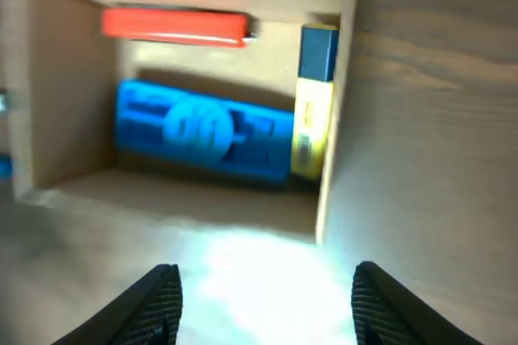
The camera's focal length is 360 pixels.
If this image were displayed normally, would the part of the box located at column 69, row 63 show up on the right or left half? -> left
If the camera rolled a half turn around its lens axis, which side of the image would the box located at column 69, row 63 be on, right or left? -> right
